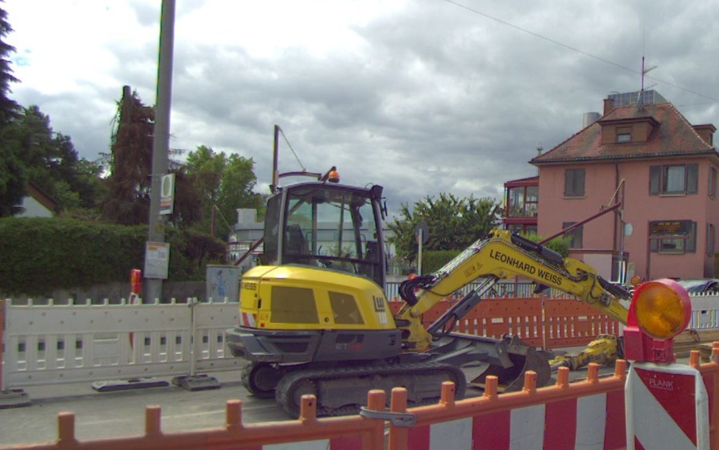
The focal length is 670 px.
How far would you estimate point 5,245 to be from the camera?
15.7 metres

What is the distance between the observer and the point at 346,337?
729 centimetres

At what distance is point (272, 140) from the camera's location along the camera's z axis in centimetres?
1977

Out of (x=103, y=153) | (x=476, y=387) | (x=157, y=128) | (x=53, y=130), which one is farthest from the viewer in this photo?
(x=53, y=130)

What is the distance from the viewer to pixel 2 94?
21.8m

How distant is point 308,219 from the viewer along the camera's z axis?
343 inches

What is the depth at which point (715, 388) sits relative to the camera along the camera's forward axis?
132 inches

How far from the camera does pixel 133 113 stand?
20.0 metres

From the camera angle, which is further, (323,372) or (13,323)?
(13,323)

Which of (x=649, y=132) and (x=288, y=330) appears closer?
(x=288, y=330)

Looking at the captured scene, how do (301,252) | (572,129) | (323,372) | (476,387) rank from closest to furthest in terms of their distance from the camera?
(323,372) < (301,252) < (476,387) < (572,129)

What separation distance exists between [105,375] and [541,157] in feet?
108

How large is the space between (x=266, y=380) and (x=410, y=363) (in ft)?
6.16

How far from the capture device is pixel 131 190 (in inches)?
739

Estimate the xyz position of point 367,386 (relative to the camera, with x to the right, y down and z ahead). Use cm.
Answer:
(9, 168, 723)

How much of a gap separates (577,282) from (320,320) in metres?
3.92

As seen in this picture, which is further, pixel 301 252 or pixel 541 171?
pixel 541 171

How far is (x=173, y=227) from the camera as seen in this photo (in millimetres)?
17591

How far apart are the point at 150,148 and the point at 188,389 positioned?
971cm

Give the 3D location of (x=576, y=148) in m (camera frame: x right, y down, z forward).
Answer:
(12.04, -4.05, 36.79)

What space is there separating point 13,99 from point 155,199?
26.2 feet

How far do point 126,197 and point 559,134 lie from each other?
27.4m

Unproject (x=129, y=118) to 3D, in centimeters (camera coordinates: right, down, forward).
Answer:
(-646, -287, 1997)
